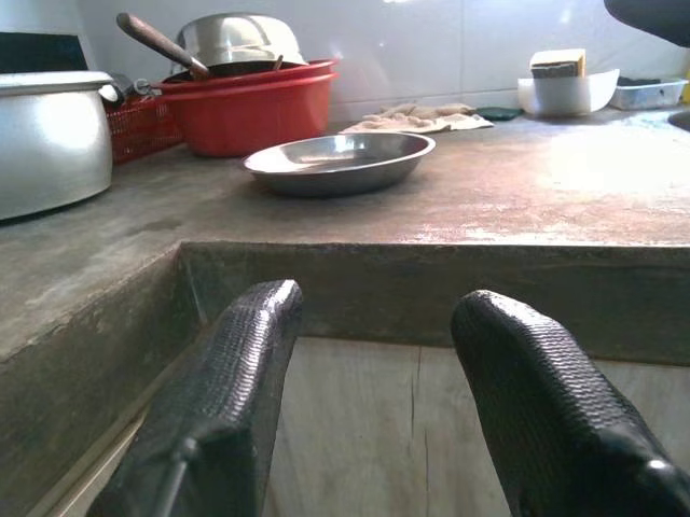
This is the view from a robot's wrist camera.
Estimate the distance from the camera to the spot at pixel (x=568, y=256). 0.250m
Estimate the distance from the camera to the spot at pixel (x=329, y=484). 0.452m
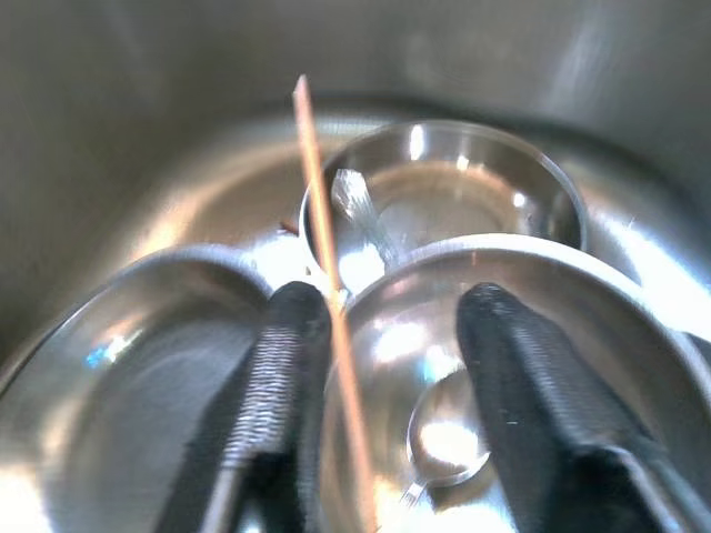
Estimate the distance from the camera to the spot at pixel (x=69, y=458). 0.217m
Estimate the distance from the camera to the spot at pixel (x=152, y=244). 0.326m
